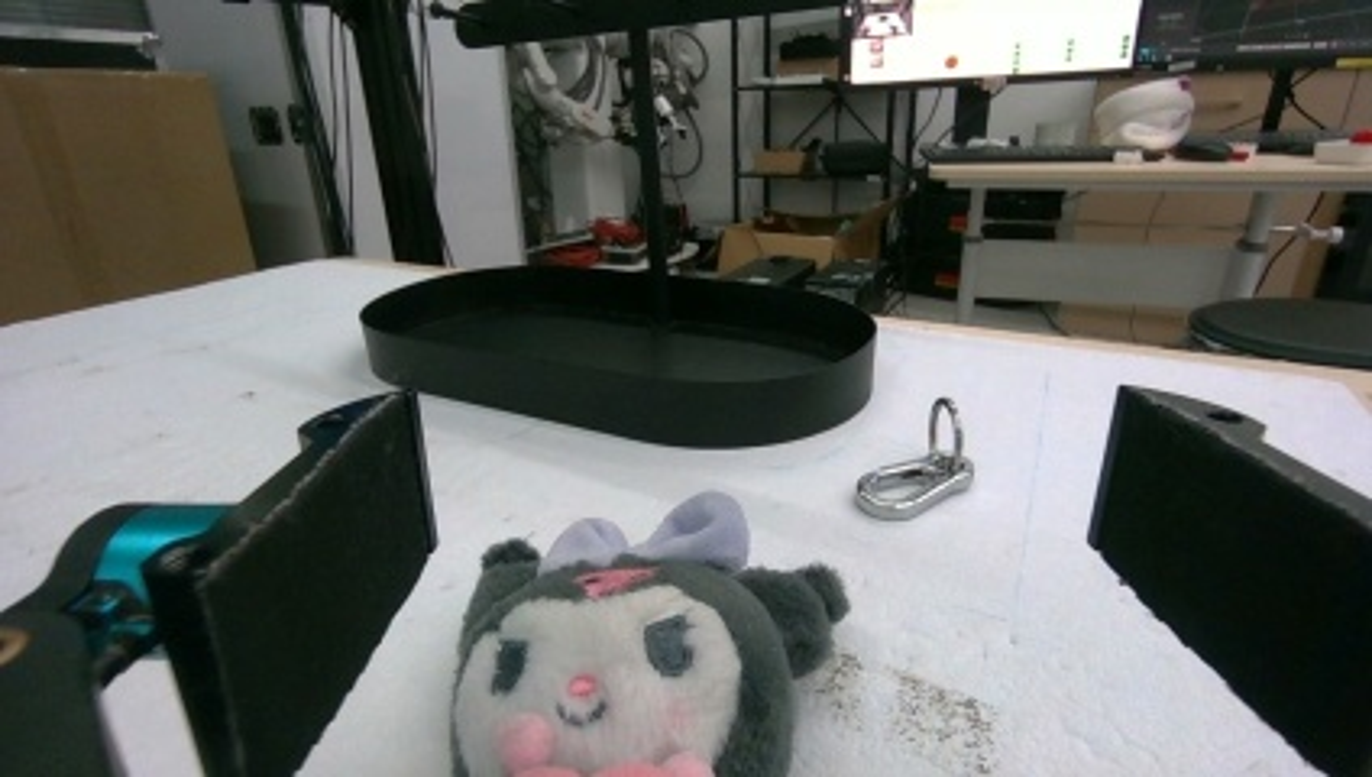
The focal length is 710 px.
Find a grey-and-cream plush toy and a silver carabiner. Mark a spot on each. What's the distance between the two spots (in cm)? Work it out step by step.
Grey-and-cream plush toy: pixel (629, 681), depth ~ 11.2 cm
Silver carabiner: pixel (914, 477), depth ~ 26.0 cm
Gap across the image ~ 9.4 cm
Depth gap = 26.0 - 11.2 = 14.8 cm
Straight-line distance = sqrt(gap across the image**2 + depth gap**2) = sqrt(9.4**2 + 14.8**2) = 17.5 cm
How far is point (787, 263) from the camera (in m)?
2.048
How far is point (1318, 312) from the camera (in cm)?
106.5
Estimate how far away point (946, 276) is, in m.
3.112
